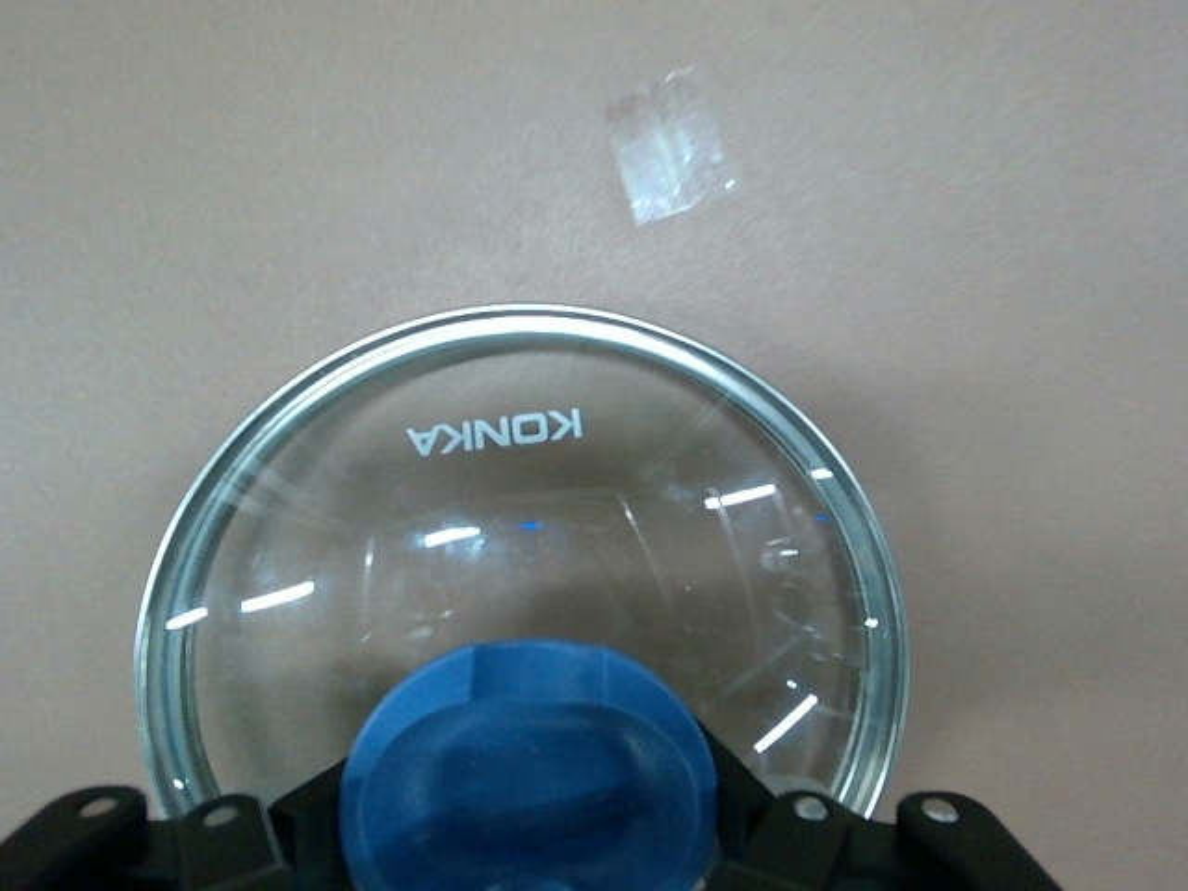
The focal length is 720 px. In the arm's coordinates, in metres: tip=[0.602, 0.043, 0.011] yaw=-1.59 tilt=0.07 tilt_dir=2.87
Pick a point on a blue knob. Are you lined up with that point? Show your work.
Blue knob: at (535, 758)
Spot straight below the gripper: (559, 690)
Error right in the image ≈ 0.001 m
Error up in the image ≈ 0.019 m, ignoring height (the point only appears below the landing spot because of the viewpoint)
Image right, in the arm's axes = (cos(yaw), sin(yaw)) = (cos(-1.59), sin(-1.59)) = (-0.019, -1.000)
Image up, in the arm's axes = (-sin(yaw), cos(yaw)) = (1.000, -0.019)
Move = error right × image right + error up × image up = 0.001 × (-0.019, -1.000) + 0.019 × (1.000, -0.019) = (0.019, -0.001) m
Goal = tip + move = (0.602, 0.043) + (0.019, -0.001) = (0.621, 0.042) m
Distance to move = √(0.019² + (-0.001)²) = 0.019 m
Lined up (within 0.02 m)? 0.019 < 0.02, so yes
